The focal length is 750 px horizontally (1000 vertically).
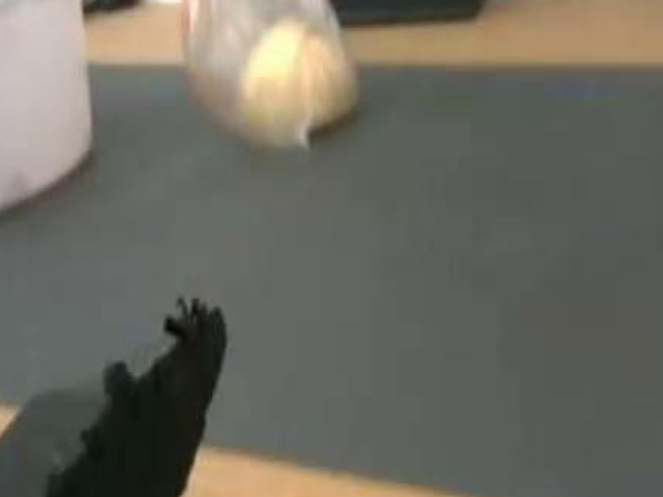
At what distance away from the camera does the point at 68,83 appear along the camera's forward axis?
1.621 feet

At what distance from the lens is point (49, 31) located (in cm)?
47.4

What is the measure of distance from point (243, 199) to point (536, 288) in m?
0.18

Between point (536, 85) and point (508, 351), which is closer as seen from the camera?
point (508, 351)

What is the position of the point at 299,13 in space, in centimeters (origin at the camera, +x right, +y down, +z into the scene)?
(-1.6, -10.8, 48.7)

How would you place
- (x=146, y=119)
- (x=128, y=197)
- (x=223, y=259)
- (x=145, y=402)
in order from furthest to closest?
(x=146, y=119) > (x=128, y=197) > (x=223, y=259) > (x=145, y=402)

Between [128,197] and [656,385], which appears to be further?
[128,197]

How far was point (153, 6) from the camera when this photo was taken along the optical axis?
3.130ft

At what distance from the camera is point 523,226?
32.5cm

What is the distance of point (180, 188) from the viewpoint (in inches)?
17.40

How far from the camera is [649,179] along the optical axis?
339 mm

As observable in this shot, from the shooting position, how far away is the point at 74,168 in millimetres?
505

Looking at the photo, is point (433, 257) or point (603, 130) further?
point (603, 130)

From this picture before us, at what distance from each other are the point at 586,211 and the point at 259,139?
0.714 feet

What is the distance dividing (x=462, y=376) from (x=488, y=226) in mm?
99

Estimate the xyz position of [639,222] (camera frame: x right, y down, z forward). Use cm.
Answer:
(13.3, -0.9, 30.7)

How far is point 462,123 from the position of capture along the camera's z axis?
0.45 meters

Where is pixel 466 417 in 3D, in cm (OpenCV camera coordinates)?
(4.3, 4.0, 22.7)

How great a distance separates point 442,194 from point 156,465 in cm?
27.8

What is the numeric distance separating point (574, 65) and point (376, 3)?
0.25 meters

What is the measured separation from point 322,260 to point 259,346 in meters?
0.06

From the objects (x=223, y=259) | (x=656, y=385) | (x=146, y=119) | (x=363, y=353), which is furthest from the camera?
(x=146, y=119)

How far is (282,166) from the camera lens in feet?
1.44
